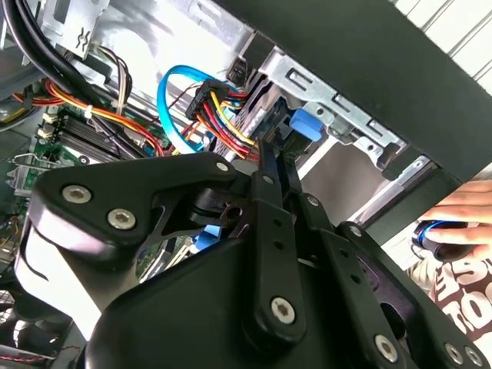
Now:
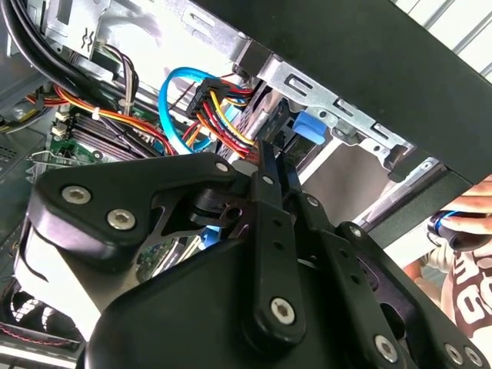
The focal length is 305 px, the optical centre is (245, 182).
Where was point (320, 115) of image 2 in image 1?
[317, 113]
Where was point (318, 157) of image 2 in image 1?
[312, 157]
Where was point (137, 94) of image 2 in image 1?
[129, 99]
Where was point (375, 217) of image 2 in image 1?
[368, 217]
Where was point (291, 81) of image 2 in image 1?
[292, 76]
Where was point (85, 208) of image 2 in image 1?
on the gripper
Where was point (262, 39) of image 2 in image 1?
[266, 31]
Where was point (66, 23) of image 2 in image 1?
[62, 22]
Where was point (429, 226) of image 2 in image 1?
[413, 238]
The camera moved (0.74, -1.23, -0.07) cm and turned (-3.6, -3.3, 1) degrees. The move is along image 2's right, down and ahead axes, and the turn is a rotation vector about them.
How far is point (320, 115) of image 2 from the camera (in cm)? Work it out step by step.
In image 1: (317, 113)
Lens distortion: small
Corrected for the turn = (317, 113) rotated by (3.6, 3.3, -1) degrees = (336, 90)
Parallax in y = 90 - 115 = -25 px
Pixels from centre = 90 - 182 = -92 px
Depth = (focal length * move down - pixels from centre * move ahead) / parallax = (305 * (-1.23) - (-92) * (-0.07)) / (-25) = (-375.15 - 6.44) / (-25) = -381.59 / (-25) = 15.3 cm
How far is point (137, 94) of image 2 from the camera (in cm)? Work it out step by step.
In image 1: (129, 99)
Lens distortion: small
Corrected for the turn = (129, 99) rotated by (3.6, 3.3, -1) degrees = (145, 82)
Parallax in y = 82 - 94 = -12 px
Pixels from centre = 82 - 182 = -100 px
Depth = (focal length * move down - pixels from centre * move ahead) / parallax = (305 * (-1.23) - (-100) * (-0.07)) / (-12) = (-375.15 - 7) / (-12) = -382.15 / (-12) = 31.8 cm
